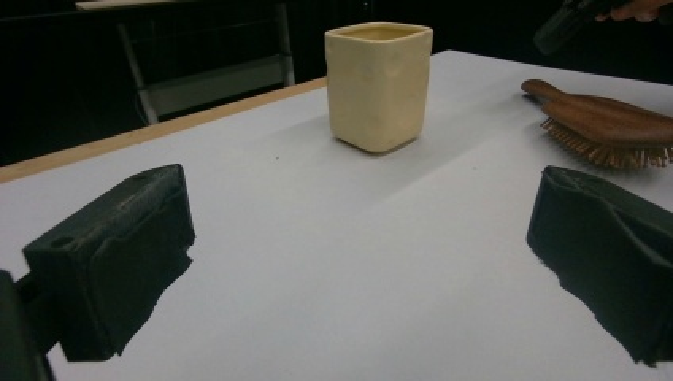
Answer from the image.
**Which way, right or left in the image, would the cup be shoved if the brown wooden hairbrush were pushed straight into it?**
Left.

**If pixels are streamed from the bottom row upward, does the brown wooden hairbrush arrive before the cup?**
Yes.

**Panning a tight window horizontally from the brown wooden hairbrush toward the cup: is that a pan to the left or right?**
Left.

